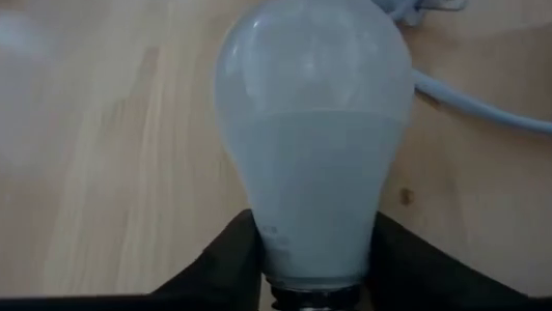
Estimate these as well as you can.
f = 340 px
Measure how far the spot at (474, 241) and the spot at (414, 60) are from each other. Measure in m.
0.068 m
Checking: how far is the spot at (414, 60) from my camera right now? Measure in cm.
12.7 cm
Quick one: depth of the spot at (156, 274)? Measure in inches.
5.1 in
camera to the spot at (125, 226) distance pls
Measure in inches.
5.6 in
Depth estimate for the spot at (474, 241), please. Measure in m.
0.097 m
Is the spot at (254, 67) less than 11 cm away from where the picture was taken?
Yes
